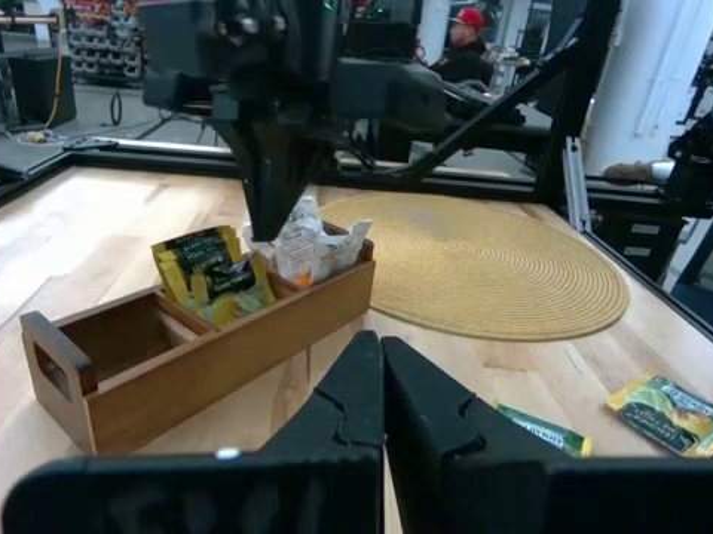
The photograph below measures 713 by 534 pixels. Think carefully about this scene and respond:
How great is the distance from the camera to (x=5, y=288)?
37.5 centimetres

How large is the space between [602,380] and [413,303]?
15.5cm

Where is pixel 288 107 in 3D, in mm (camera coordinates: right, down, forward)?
(-36, -86, 259)

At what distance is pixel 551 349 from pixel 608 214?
0.47 metres

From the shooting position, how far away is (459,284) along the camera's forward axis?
1.524ft

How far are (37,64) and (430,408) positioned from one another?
152.87 inches

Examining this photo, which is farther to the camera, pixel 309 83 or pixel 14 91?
pixel 14 91

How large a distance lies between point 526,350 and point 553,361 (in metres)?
0.02

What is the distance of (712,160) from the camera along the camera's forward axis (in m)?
0.74

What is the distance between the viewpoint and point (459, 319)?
1.348 ft

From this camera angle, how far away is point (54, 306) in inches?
14.20

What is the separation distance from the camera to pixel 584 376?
35.9 centimetres

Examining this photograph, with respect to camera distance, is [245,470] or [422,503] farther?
[422,503]

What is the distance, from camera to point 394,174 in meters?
0.70

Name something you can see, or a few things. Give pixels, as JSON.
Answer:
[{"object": "wooden box", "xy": [196, 349]}]

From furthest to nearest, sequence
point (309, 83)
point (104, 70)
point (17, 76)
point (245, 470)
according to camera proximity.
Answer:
point (104, 70) > point (17, 76) > point (309, 83) > point (245, 470)

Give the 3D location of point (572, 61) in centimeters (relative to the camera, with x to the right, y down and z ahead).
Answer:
(29.7, -28.3, 66.9)

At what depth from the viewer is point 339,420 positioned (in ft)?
0.22
